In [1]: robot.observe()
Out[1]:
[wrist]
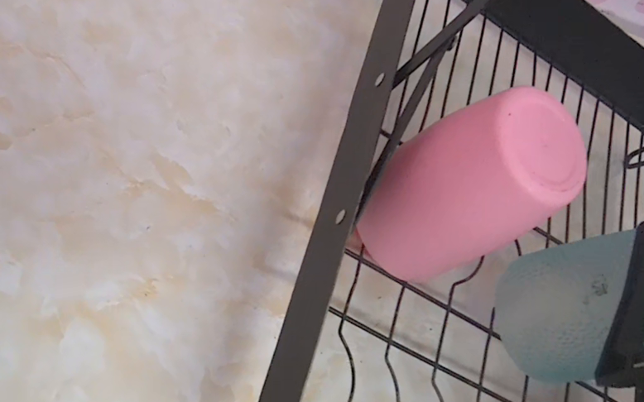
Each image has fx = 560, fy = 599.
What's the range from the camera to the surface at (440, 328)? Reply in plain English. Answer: In camera coordinates, the surface at (440, 328) has a depth of 37.8 cm.
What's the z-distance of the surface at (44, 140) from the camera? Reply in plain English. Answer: The surface at (44, 140) lies at roughly 30.0 cm from the camera.
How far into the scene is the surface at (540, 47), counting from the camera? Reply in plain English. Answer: Seen from the camera, the surface at (540, 47) lies at a depth of 51.7 cm.
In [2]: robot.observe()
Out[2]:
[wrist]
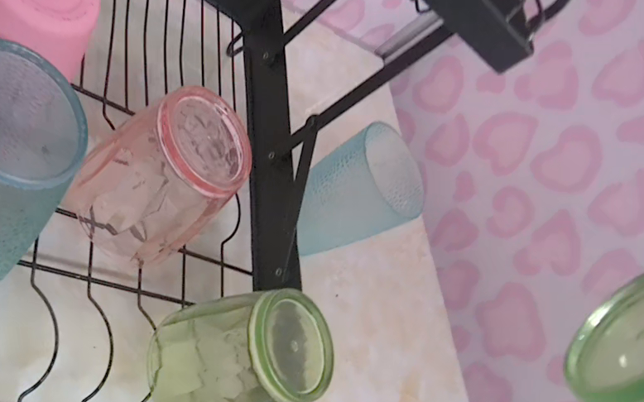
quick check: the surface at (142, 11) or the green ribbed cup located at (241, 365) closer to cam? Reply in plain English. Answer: In the comparison between the surface at (142, 11) and the green ribbed cup located at (241, 365), the closer to the camera is the green ribbed cup located at (241, 365).
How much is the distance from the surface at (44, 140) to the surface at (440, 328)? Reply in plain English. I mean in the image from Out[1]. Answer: Going straight from the surface at (44, 140) to the surface at (440, 328) covers 26.9 cm.
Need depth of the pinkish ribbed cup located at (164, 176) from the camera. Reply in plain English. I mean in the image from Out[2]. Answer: The pinkish ribbed cup located at (164, 176) lies at roughly 29.5 cm from the camera.
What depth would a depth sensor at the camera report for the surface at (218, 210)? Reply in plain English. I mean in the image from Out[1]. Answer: In camera coordinates, the surface at (218, 210) has a depth of 34.2 cm.
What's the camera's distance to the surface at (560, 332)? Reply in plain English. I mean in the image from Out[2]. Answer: Along the camera's viewing axis, the surface at (560, 332) is 68.4 cm out.
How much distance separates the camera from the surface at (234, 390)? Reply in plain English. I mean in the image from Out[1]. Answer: From the lens, the surface at (234, 390) is about 30.5 cm away.
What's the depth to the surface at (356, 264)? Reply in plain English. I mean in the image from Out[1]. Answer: Judging by eye, the surface at (356, 264) is 36.5 cm from the camera.
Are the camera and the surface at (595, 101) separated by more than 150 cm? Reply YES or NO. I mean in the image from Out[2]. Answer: NO
